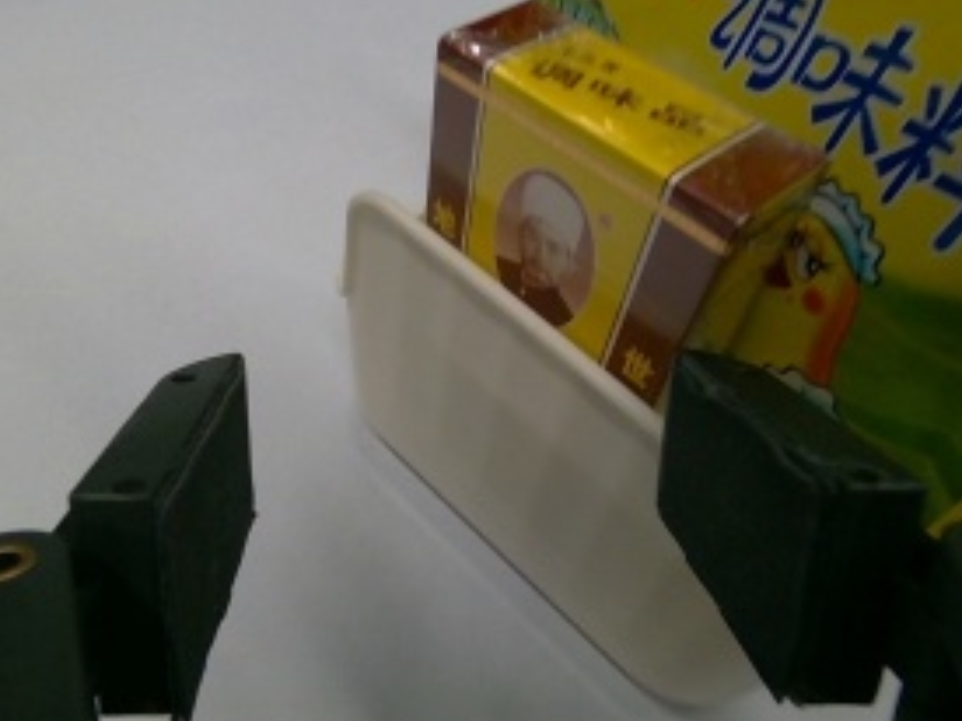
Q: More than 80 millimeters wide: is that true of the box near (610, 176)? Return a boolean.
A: false
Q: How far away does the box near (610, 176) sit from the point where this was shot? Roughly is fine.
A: It's 114 millimeters away.
